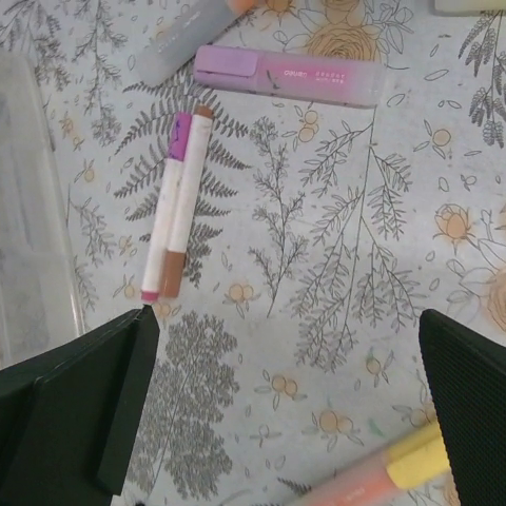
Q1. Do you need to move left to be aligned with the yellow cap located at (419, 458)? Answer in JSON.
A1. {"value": false}

